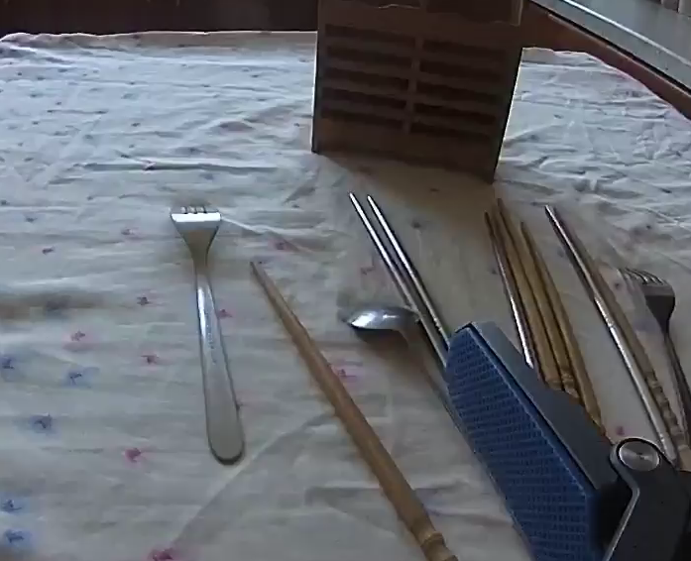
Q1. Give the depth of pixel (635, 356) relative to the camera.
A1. The depth is 30.0 cm.

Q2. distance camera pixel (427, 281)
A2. Around 33.7 cm.

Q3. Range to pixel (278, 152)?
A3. Approximately 43.9 cm.

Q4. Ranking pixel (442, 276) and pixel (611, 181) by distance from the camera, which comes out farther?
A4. Pixel (611, 181).

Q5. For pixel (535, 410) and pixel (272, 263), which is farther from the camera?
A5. Pixel (272, 263) lies farther out.

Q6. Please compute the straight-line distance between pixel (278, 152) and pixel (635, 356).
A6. Close to 28.4 cm.

